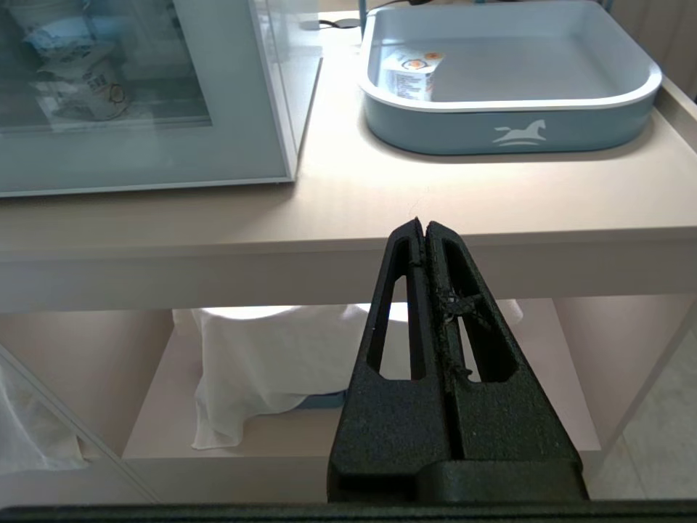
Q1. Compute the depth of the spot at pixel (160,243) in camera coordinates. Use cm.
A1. 44.9 cm

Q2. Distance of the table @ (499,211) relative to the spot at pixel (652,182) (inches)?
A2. 6.4 in

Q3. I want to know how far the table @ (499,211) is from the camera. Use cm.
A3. 43.5 cm

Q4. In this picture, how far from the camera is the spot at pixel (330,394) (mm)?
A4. 812 mm

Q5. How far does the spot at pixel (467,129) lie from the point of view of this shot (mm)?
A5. 483 mm

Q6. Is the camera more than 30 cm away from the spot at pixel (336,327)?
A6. yes

